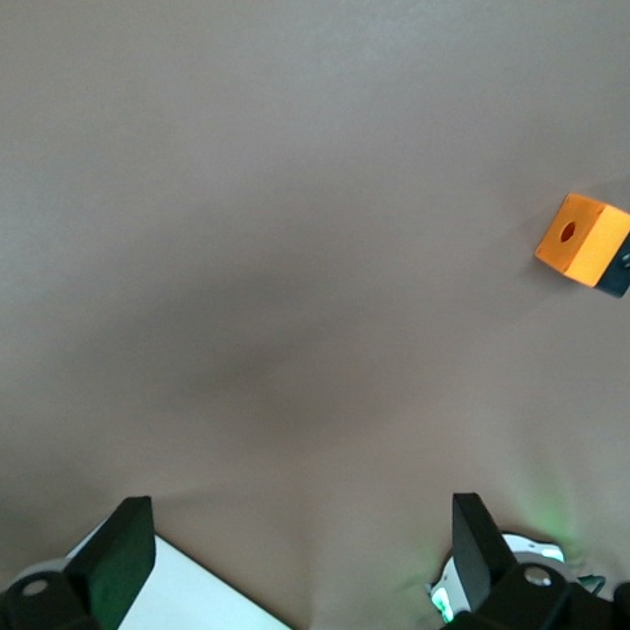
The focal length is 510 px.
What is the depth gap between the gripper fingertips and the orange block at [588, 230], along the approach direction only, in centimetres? Around 31 centimetres
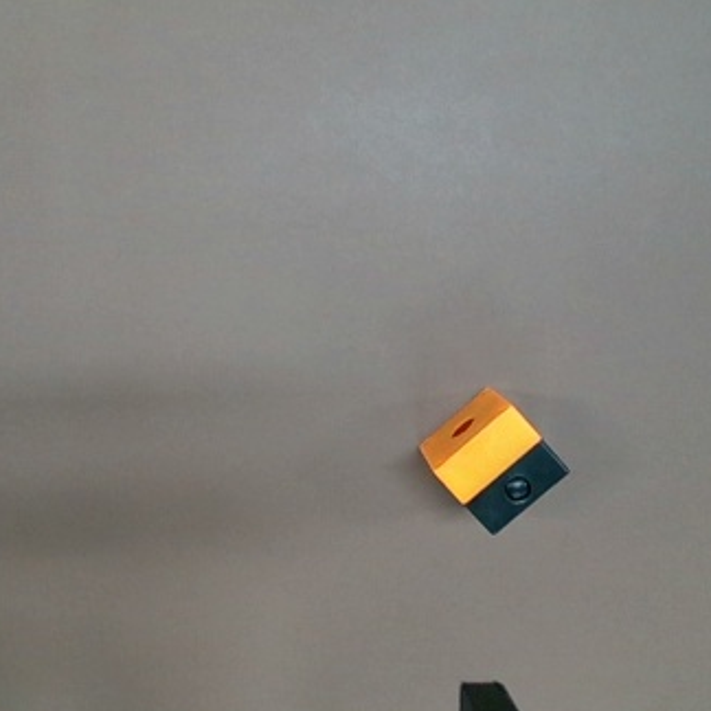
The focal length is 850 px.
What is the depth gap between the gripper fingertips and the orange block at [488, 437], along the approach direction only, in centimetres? Around 42 centimetres
